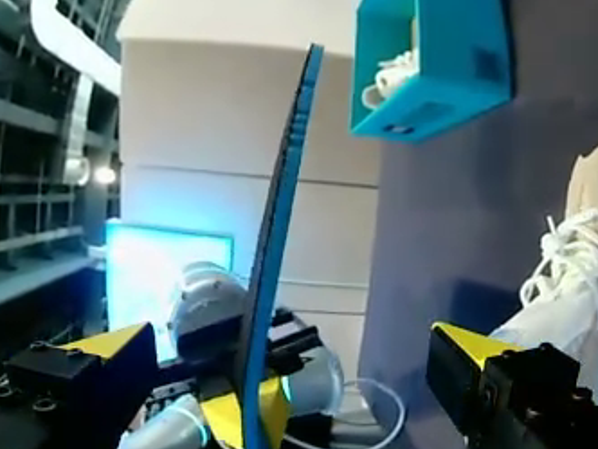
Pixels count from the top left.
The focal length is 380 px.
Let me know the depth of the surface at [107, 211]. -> The depth is 655.1 centimetres.
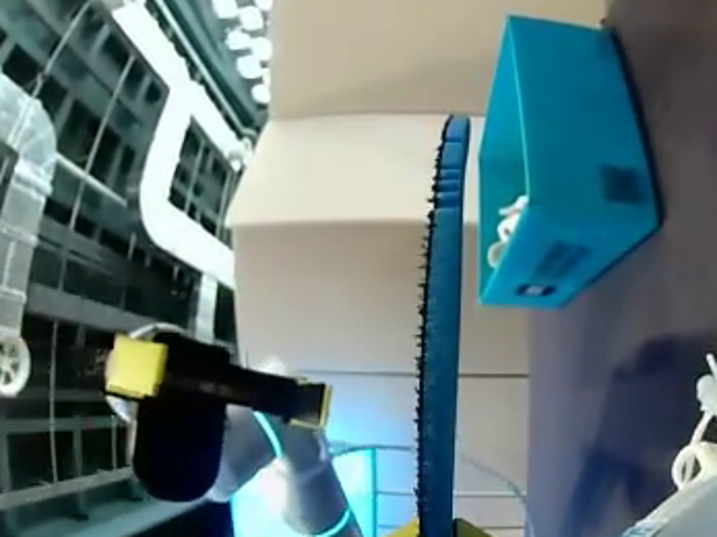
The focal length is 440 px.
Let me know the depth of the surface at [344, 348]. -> The depth is 197.5 centimetres.
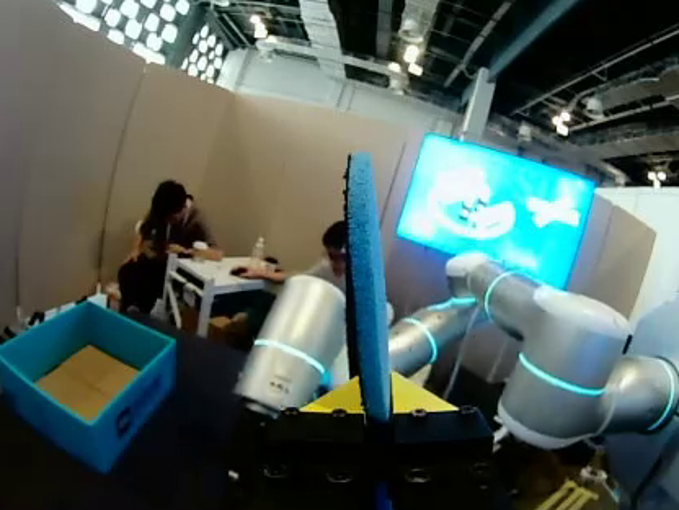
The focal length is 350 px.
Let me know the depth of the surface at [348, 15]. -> The depth is 514.4 centimetres.
